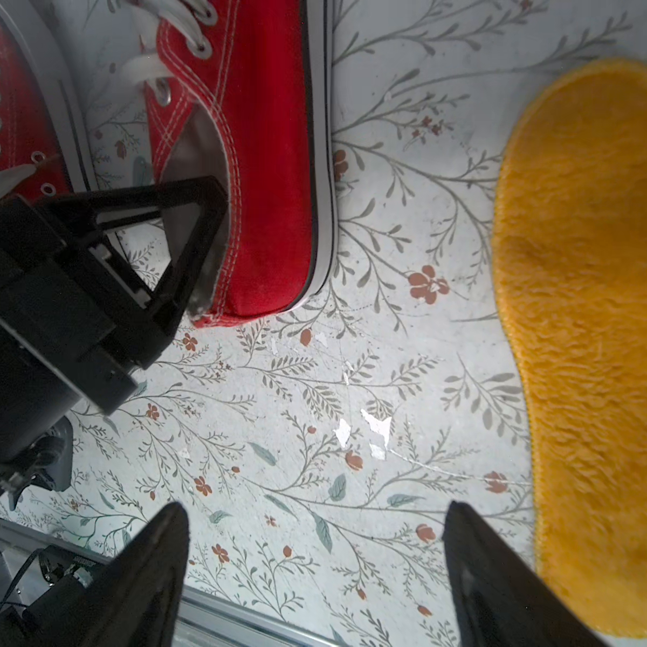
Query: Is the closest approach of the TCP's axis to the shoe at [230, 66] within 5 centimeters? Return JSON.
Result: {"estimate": false}
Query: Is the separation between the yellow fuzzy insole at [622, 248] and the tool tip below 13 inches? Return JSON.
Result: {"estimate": true}
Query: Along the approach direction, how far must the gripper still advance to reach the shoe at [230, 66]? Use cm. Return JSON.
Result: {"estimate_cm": 10.6}
